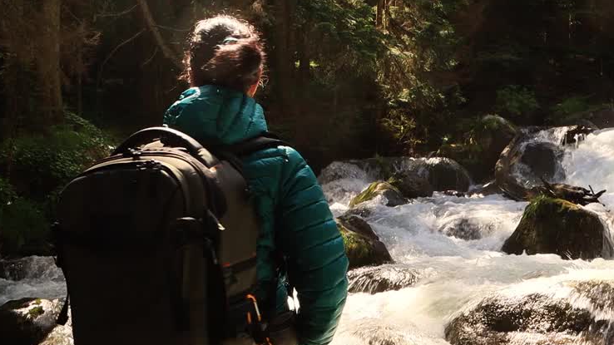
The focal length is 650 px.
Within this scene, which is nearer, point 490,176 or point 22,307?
point 22,307

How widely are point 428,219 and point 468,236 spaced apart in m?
1.08

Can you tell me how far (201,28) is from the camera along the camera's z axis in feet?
6.84

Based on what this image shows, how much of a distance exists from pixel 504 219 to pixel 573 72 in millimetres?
13109

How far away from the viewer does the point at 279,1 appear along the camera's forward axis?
1584 centimetres

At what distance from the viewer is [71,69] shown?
14.1 meters

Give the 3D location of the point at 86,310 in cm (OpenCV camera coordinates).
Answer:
(-60, 38, 170)

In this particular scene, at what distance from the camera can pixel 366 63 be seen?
49.5ft

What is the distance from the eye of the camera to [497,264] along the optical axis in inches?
335

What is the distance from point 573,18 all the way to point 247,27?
24437 millimetres

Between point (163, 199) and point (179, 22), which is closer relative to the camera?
point (163, 199)

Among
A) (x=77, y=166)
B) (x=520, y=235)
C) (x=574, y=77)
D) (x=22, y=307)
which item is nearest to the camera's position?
(x=22, y=307)

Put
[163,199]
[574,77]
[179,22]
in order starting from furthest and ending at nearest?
[574,77] → [179,22] → [163,199]

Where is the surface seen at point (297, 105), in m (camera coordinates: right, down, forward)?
(-0.29, -1.79, 17.78)

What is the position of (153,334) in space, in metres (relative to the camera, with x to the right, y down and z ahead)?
(-0.40, 0.42, 1.63)

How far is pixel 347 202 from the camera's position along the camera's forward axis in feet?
48.9

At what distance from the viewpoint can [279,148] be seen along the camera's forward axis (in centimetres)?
191

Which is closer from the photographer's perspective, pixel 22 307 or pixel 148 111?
pixel 22 307

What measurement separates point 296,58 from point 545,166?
6.70 meters

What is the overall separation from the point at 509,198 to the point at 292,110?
21.5 ft

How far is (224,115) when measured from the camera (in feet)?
6.22

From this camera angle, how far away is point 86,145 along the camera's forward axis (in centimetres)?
1231

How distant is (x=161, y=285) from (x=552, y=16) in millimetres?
24133
